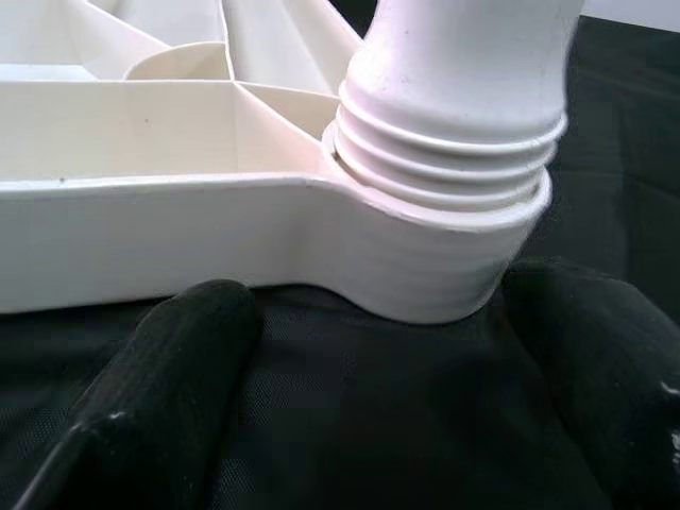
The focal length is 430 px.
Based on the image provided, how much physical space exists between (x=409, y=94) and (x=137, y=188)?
5.5 centimetres

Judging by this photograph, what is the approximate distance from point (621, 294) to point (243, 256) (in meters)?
0.075

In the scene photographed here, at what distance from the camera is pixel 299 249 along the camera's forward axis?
0.345 feet

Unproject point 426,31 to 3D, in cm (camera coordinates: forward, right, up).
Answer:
(7.8, 1.6, 4.0)

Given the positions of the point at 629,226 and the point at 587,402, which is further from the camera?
the point at 629,226

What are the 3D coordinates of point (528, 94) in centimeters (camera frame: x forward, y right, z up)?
(8.1, 3.6, 2.9)

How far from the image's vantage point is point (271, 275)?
0.353 ft

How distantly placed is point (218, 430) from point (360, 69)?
7.7 cm

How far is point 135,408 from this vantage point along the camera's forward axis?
5.6 cm

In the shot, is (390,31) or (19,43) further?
(19,43)

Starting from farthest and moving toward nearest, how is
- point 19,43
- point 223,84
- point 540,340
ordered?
point 19,43
point 223,84
point 540,340

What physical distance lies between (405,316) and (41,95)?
124mm

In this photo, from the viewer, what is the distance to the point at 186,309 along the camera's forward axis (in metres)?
0.074

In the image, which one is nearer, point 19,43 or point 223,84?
point 223,84

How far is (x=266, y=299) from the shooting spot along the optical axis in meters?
0.114

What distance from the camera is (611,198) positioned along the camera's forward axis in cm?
17.3

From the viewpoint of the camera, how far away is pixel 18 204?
0.079 meters

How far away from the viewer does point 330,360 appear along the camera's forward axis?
0.343ft

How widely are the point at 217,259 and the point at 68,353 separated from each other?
41 mm

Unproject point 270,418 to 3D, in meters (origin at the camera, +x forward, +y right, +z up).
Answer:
(0.089, -0.014, -0.035)

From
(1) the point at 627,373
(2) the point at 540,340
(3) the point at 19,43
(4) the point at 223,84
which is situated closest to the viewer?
(1) the point at 627,373

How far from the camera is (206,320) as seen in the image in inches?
2.95

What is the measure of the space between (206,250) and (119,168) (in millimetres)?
72
